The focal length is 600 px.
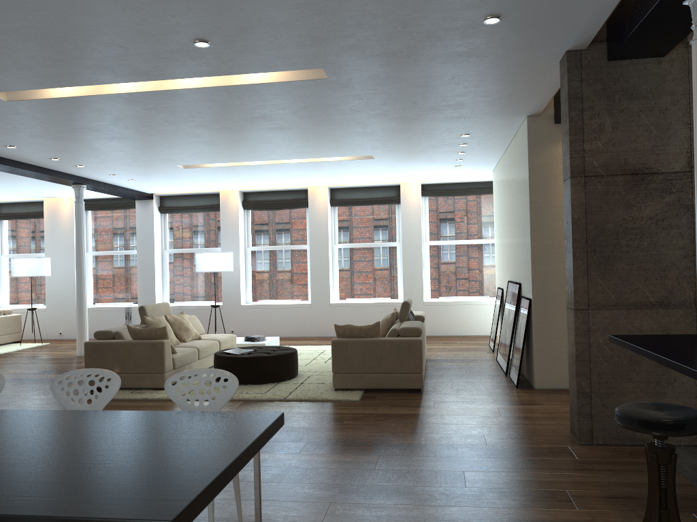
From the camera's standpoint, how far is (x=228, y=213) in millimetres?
12299

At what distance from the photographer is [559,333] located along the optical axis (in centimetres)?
656

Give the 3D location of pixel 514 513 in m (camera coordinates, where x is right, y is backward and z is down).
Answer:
(0.92, -3.35, 1.40)

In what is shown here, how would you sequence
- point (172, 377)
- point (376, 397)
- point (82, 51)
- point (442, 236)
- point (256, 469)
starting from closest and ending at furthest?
1. point (256, 469)
2. point (172, 377)
3. point (82, 51)
4. point (376, 397)
5. point (442, 236)

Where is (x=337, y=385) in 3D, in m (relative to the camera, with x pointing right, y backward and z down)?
(-0.12, -6.67, 1.37)

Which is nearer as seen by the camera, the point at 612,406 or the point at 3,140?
the point at 612,406

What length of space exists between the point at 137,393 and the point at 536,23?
218 inches

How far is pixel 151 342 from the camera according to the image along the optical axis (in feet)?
22.9

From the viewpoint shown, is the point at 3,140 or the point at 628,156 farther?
the point at 3,140

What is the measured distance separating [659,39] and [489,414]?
3367mm

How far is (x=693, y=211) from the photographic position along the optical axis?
14.6 feet

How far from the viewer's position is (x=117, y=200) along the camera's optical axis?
1296cm

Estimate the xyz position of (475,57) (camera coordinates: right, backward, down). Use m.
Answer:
(0.99, -4.69, -1.58)

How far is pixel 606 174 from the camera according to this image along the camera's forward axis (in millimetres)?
4544

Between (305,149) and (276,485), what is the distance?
17.2ft

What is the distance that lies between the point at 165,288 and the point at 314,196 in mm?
3807

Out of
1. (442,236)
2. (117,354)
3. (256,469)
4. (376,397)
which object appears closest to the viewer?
(256,469)

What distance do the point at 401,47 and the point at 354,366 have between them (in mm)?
3535

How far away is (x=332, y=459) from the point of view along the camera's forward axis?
436cm

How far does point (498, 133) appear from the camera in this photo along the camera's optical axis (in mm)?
7475

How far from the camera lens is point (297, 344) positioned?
11.0 metres

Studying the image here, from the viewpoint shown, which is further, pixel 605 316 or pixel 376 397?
pixel 376 397

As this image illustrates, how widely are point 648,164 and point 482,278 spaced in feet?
24.6
